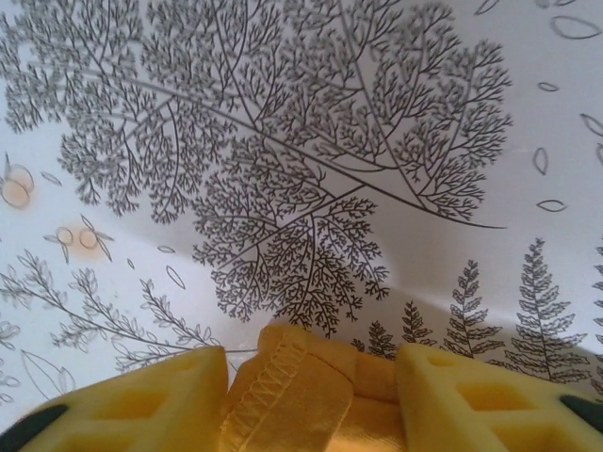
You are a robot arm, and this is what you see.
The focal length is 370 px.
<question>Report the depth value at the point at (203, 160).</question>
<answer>The picture puts the point at (203, 160) at a depth of 11 cm.</answer>
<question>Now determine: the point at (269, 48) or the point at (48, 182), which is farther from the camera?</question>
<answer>Of the point at (269, 48) and the point at (48, 182), the more distant from the viewpoint is the point at (48, 182).</answer>
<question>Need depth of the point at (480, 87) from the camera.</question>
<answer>The point at (480, 87) is at a depth of 9 cm.</answer>
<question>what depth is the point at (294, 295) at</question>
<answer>The z-distance from the camera to the point at (294, 295) is 11 cm.</answer>
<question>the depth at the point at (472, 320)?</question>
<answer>The depth of the point at (472, 320) is 11 cm.</answer>
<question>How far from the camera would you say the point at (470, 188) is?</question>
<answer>The depth of the point at (470, 188) is 10 cm.</answer>
